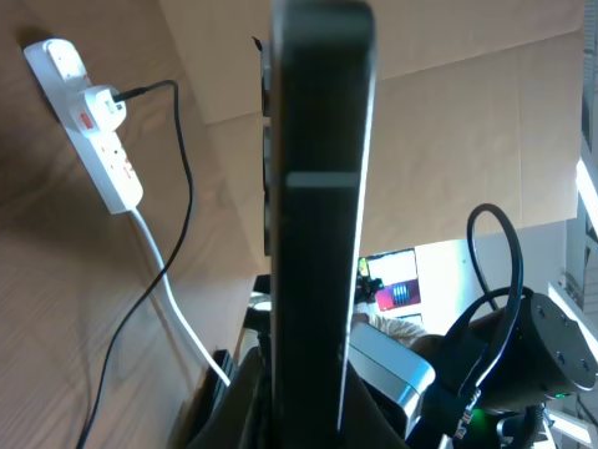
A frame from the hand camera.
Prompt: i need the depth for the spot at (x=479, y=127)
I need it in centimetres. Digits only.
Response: 84.8

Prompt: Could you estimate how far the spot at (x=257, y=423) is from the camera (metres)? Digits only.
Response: 0.075

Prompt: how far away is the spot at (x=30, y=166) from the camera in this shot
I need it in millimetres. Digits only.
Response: 410

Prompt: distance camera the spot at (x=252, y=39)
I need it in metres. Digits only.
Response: 0.817

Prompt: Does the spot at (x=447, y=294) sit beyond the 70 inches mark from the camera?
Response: Yes

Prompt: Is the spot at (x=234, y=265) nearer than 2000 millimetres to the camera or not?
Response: Yes

